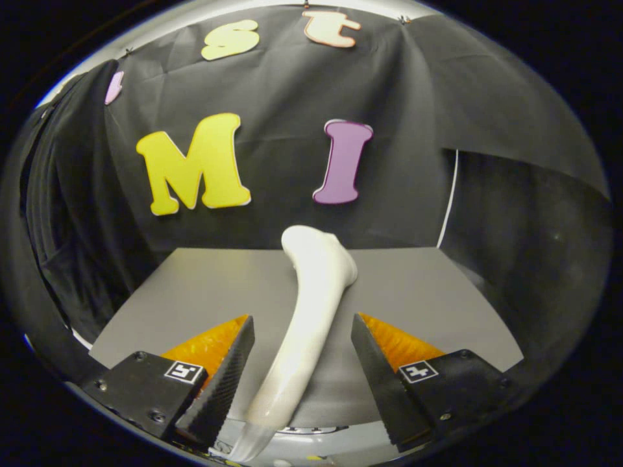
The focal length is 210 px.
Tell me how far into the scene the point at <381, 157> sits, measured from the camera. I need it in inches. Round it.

23 in, roughly.

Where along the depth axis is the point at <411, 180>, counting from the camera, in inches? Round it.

22 in or so.

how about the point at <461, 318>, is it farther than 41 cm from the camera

no

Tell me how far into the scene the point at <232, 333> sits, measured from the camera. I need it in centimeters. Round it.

11 cm or so.

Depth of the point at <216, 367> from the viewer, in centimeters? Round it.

Maybe 7 cm.

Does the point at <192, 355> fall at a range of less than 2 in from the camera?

no

